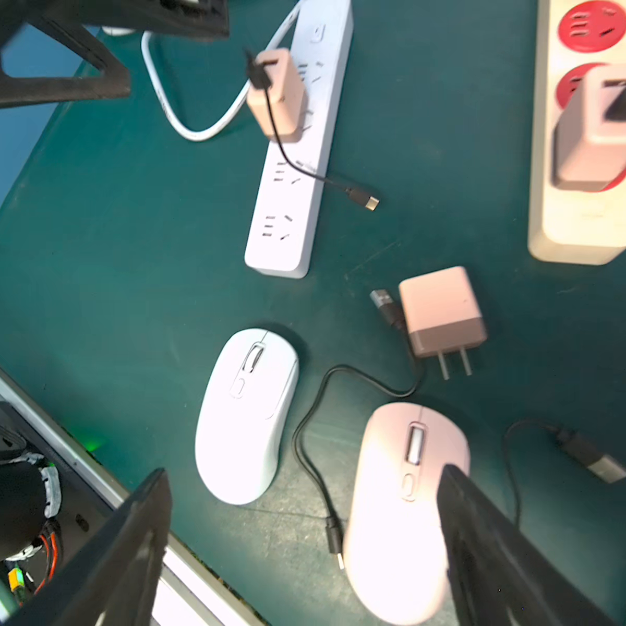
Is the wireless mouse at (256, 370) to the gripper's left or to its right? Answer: That's left.
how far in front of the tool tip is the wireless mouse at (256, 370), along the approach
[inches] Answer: Looks like 5.1 inches.
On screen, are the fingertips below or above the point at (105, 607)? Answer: The fingertips appear above the point at (105, 607) in the photo.
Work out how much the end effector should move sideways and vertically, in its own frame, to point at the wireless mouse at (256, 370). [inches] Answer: Go 1.1 inches to the left and 2.3 inches down.
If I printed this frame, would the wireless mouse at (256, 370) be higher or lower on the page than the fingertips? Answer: In the frame, the wireless mouse at (256, 370) appears higher than the fingertips.
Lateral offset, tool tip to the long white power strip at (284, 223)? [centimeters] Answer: About 1.1 centimeters to the left.
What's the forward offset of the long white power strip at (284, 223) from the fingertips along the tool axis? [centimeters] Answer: 19.8 centimeters more.
